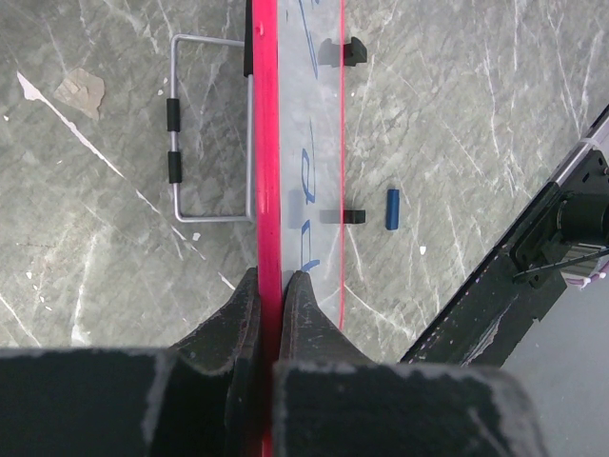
- I'd like the distance from the camera to the point at (431,229).
Options: 45.5 cm | 99.9 cm
- 45.5 cm
- Quick check: how far is the point at (278,43) from the point at (431,229)?
Options: 23.1 cm | 37.9 cm
- 37.9 cm
- Determine the distance from the point at (264,337) to the point at (212,343).
- 1.1 cm
- Compute the depth difference, the point at (278,43) minus the point at (212,343).
Options: 6.5 cm | 4.3 cm | 2.9 cm
- 2.9 cm
- Can you tell me which is farther away, the point at (71,330) or the point at (264,337)?
Options: the point at (264,337) | the point at (71,330)
- the point at (71,330)
